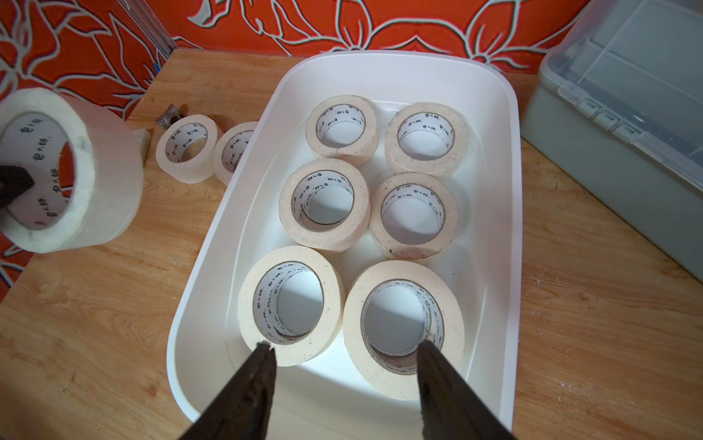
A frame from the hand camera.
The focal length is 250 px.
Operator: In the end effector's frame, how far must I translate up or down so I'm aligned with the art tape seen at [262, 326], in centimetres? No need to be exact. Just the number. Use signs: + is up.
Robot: -14
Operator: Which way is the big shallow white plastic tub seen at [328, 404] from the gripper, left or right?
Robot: left
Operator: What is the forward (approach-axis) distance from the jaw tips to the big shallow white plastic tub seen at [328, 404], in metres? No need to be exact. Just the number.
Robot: 0.10
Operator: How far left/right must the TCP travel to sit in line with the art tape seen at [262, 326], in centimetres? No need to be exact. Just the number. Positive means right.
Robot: -9
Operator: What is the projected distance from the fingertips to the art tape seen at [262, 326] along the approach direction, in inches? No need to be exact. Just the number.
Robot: 5
